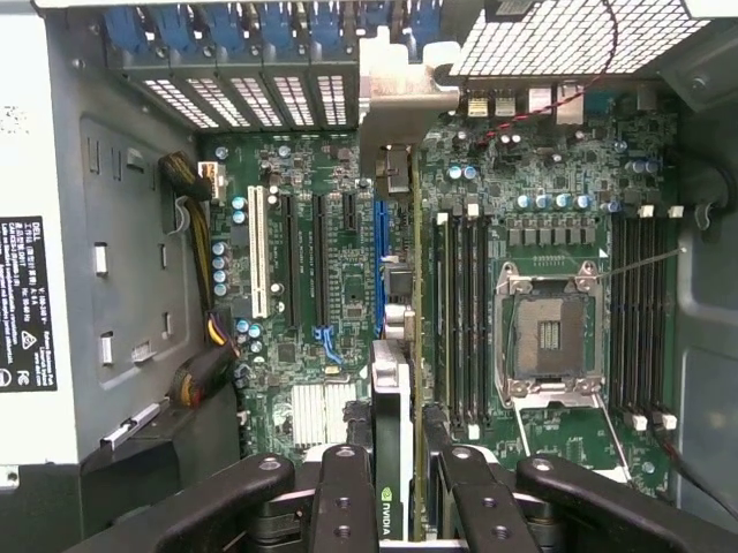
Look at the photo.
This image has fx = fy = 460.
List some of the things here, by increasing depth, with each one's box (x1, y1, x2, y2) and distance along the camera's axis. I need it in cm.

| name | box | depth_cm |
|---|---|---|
| black cable bundle | [158, 151, 212, 202] | 23.7 |
| white PCI slot | [247, 187, 270, 318] | 29.4 |
| black memory slot | [431, 221, 449, 404] | 29.6 |
| black memory slot | [281, 195, 300, 327] | 30.0 |
| black memory slot | [312, 195, 329, 327] | 30.2 |
| blue PCIe slot | [374, 200, 390, 338] | 30.3 |
| black memory slot | [466, 219, 480, 424] | 30.4 |
| black memory slot | [476, 217, 491, 425] | 31.0 |
| green motherboard | [202, 96, 678, 495] | 31.1 |
| black memory slot | [450, 217, 467, 425] | 31.1 |

